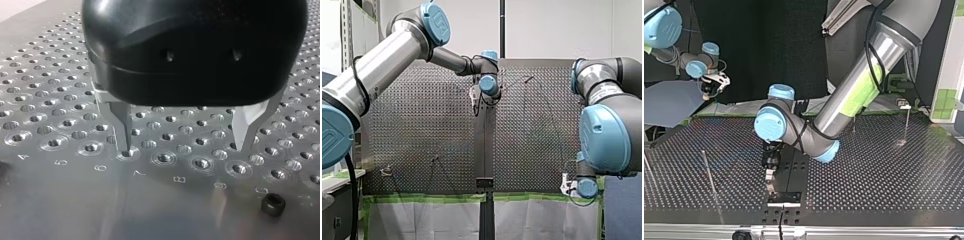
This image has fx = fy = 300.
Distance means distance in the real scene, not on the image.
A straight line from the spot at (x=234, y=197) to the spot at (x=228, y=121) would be 68mm long.
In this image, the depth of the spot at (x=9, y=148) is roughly 159mm.
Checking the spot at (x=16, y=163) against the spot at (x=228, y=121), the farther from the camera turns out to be the spot at (x=228, y=121).
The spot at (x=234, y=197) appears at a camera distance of 142mm.
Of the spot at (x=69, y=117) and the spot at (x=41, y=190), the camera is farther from the spot at (x=69, y=117).
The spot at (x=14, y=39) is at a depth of 293mm.
